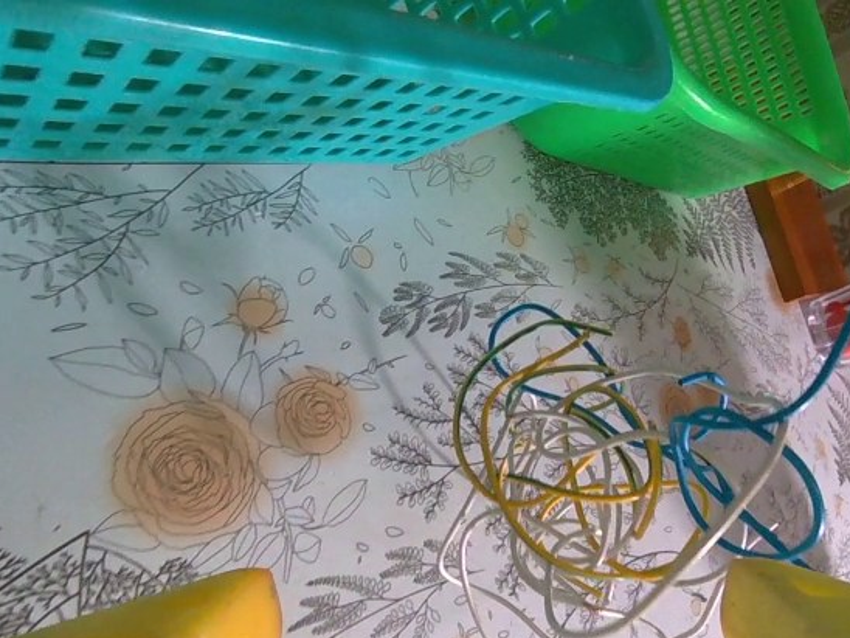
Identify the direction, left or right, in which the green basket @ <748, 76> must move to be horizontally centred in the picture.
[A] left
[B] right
[A]
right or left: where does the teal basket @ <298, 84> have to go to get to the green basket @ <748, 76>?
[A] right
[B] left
[A]
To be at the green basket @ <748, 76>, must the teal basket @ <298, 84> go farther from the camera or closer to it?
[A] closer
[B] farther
[B]
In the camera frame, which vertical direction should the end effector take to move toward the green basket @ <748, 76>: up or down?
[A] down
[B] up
[B]
